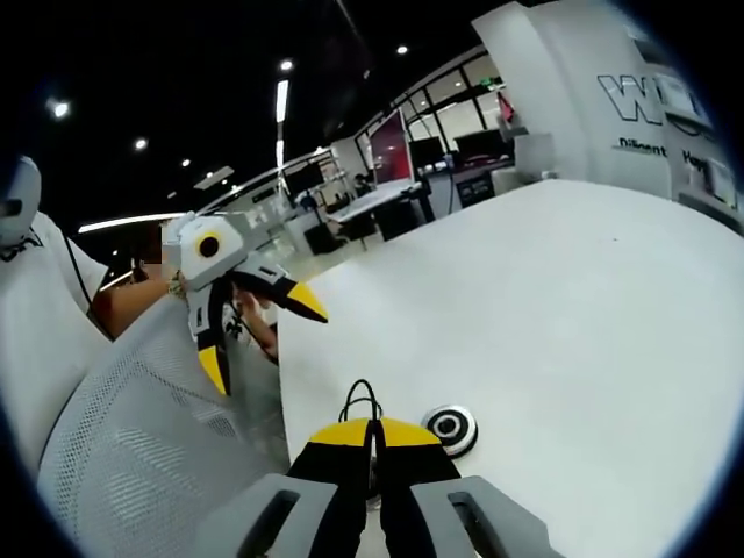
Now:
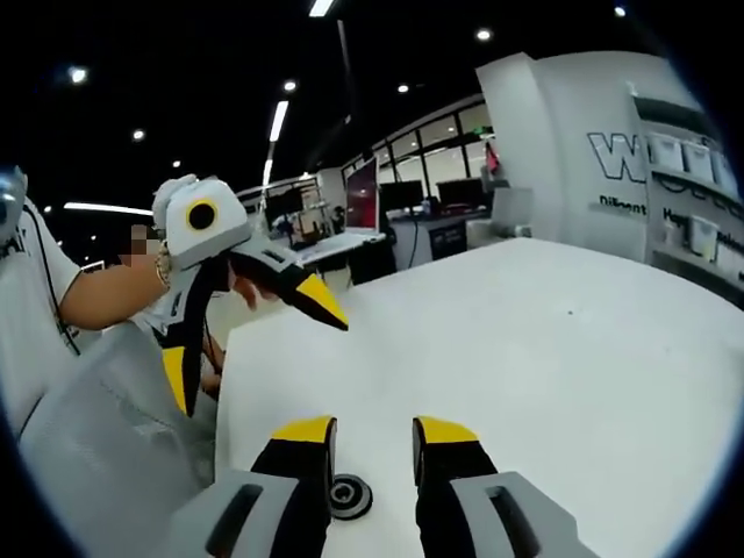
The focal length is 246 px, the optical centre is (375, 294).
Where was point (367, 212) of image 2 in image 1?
[399, 164]
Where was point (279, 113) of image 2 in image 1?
[281, 93]
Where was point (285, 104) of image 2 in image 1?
[285, 83]
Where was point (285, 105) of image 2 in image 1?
[285, 84]
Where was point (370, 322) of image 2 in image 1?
[425, 264]
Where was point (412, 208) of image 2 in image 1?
[434, 165]
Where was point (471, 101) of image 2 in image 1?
[475, 53]
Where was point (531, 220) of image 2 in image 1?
[556, 164]
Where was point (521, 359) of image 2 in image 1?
[582, 281]
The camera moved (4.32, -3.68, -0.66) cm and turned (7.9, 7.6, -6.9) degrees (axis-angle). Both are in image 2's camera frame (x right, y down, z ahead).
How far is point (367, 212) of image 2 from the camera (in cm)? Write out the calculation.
Match in image 1: (399, 164)
Lens distortion: too large to triangulate
Depth: about 69.7 cm
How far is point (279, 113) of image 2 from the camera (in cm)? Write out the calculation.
Match in image 1: (281, 93)
Lens distortion: too large to triangulate
Depth: about 234.7 cm
